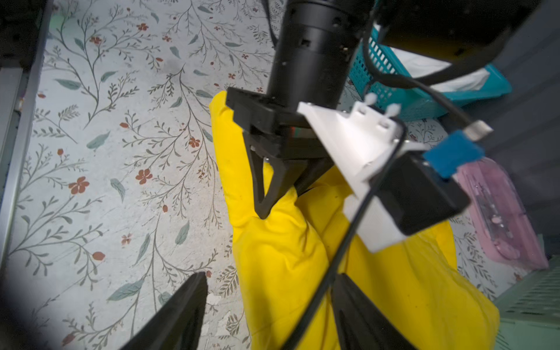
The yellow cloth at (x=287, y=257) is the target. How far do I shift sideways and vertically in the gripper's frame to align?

right: 11 mm, down: 34 mm

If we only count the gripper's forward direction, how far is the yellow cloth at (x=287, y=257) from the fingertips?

44 mm

